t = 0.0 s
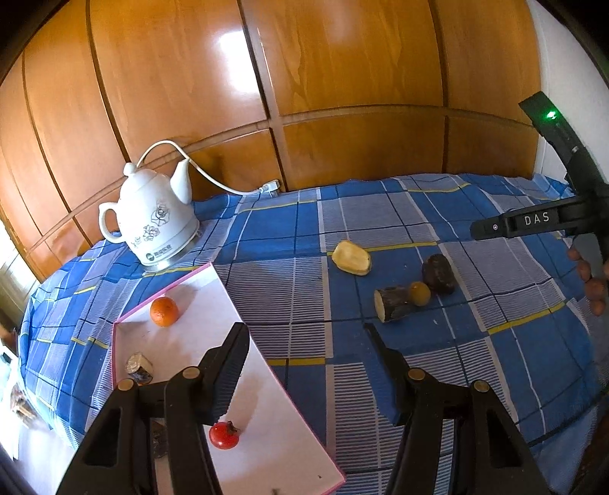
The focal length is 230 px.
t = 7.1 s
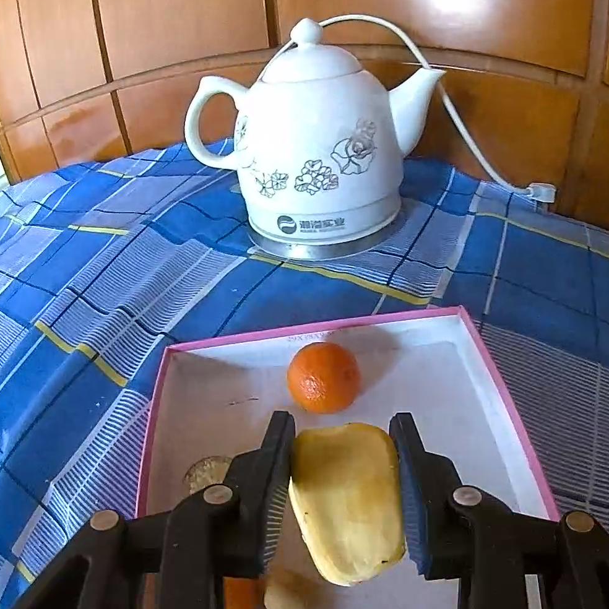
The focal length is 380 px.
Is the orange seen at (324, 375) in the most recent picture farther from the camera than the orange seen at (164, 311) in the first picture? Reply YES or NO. NO.
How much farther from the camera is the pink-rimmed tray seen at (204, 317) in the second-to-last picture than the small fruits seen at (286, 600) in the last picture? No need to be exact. 145 mm.
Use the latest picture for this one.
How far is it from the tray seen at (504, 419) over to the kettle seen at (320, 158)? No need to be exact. 214 mm.
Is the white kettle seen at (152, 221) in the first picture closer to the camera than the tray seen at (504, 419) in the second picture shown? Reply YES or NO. NO.
